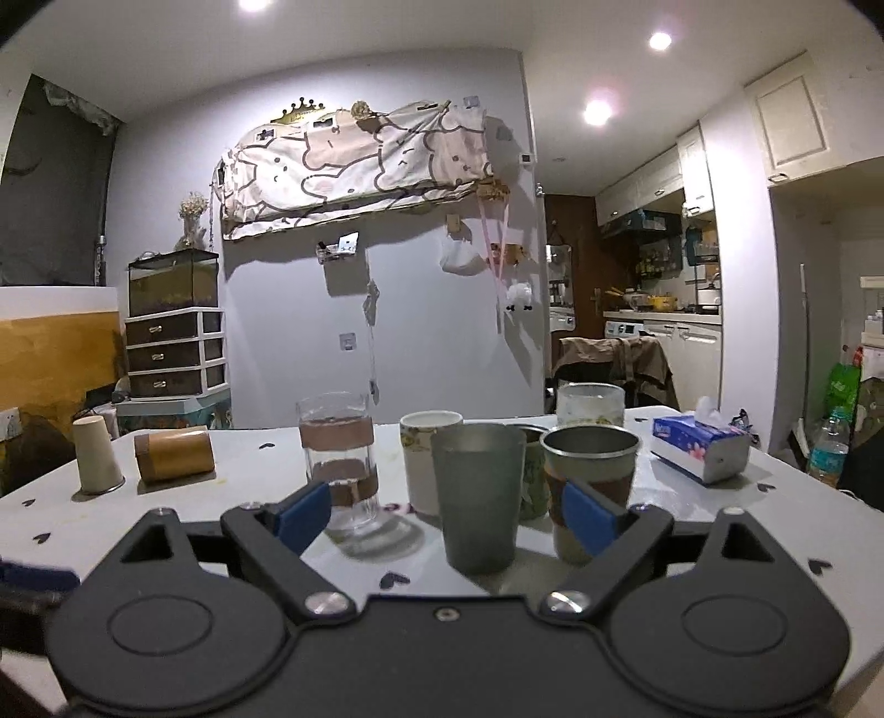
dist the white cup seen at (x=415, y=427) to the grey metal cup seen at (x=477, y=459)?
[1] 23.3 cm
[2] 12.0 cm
[2]
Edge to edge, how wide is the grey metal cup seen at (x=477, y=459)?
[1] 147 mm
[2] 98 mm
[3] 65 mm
[3]
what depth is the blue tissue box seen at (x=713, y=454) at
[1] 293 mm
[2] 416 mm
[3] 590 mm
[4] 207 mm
[2]
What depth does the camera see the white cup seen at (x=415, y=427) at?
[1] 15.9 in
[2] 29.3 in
[1]
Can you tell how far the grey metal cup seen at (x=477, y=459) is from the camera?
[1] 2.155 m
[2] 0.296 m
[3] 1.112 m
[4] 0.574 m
[2]
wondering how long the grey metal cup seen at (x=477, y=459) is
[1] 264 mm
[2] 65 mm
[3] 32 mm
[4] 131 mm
[4]
